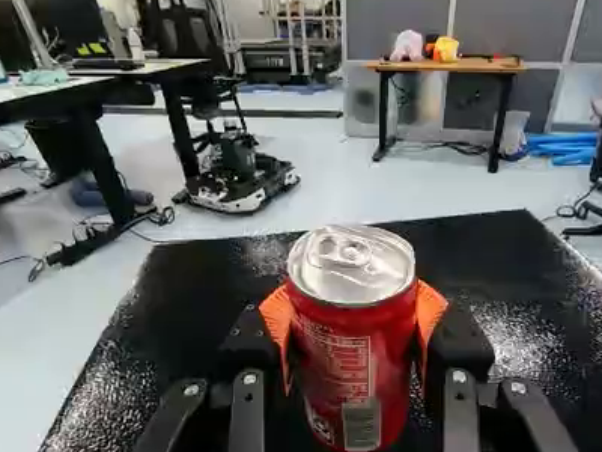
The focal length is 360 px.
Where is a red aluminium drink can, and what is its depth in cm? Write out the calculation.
Position in the image: (352, 284)
Edge pixels: (297, 339), (410, 339)
Size in pixels = 410 − 297 = 113 px
Real size ≈ 4.7 cm
Distance = focal length × real size / size in pixels = 360 × 4.7 / 113 = 15.0 cm
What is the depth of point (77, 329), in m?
1.396
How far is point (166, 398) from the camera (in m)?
0.119
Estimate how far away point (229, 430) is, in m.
0.109
